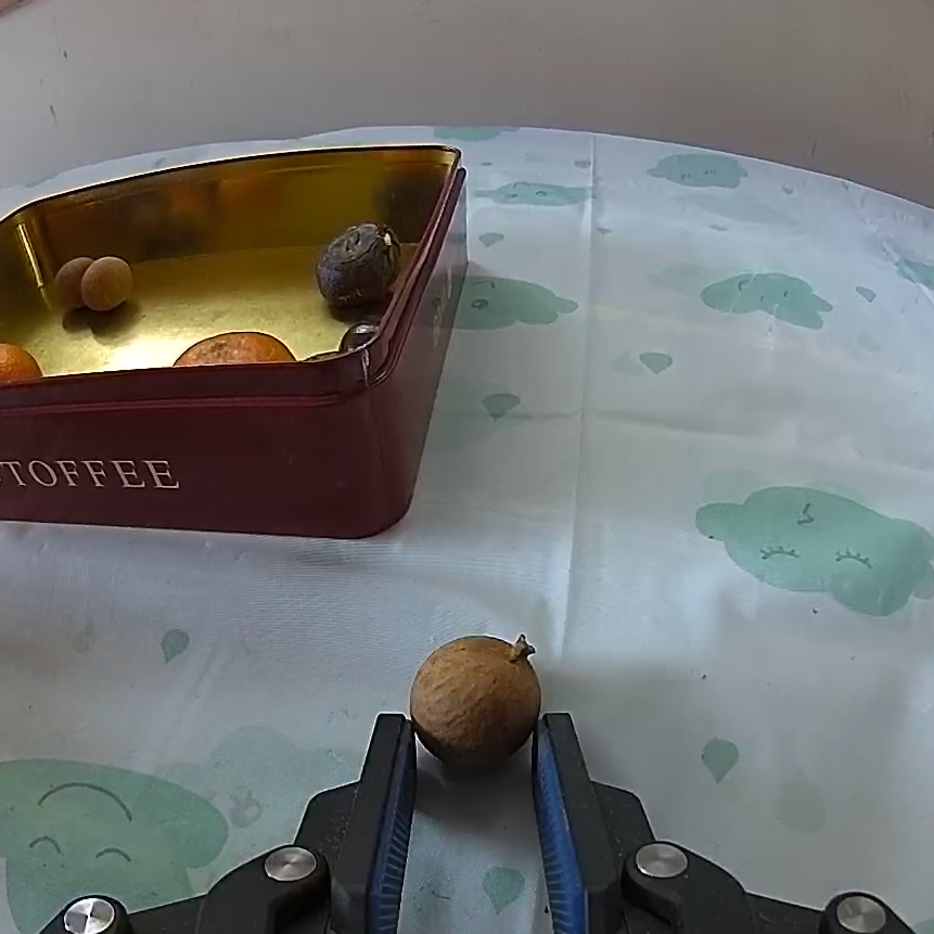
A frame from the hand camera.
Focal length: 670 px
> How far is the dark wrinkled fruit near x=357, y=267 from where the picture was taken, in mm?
229 millimeters
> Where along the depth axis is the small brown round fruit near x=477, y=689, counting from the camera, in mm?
115 millimeters
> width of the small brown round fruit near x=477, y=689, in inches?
0.9 inches
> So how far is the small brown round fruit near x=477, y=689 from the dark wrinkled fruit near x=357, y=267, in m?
0.180 meters
